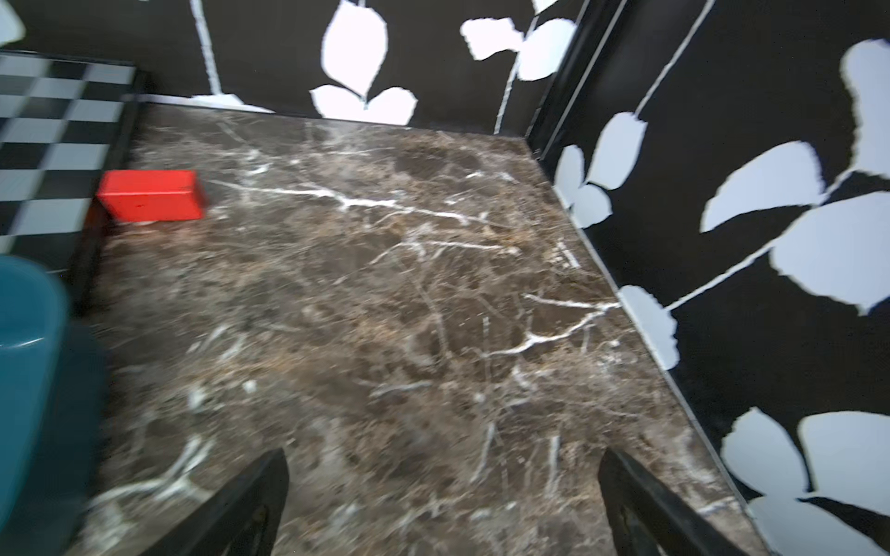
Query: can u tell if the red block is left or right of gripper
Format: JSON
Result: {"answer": "left"}
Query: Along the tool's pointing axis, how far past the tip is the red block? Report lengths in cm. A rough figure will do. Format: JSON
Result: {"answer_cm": 19}
